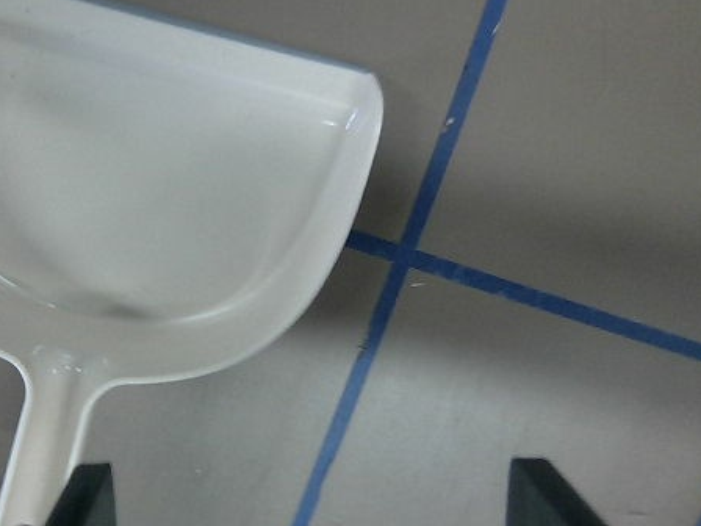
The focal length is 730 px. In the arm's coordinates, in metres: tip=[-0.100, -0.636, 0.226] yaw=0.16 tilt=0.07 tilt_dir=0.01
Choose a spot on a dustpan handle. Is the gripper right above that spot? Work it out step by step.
Dustpan handle: pixel (63, 390)
Where the gripper would land: (257, 277)
Offset right in the image ≈ -0.092 m
Offset up in the image ≈ -0.039 m
Image right, in the arm's axes = (cos(yaw), sin(yaw)) = (cos(0.16), sin(0.16)) = (0.987, 0.159)
Image up, in the arm's axes = (-sin(yaw), cos(yaw)) = (-0.159, 0.987)
Move = offset right · image right + offset up · image up = -0.092 · (0.987, 0.159) + (-0.039) · (-0.159, 0.987) = (-0.085, -0.053) m
Target = tip + move = (-0.100, -0.636) + (-0.085, -0.053) = (-0.185, -0.689) m
Distance to move = √((-0.085)² + (-0.053)²) = 0.100 m
Lined up (within 0.02 m)? 0.100 ≥ 0.02, so no
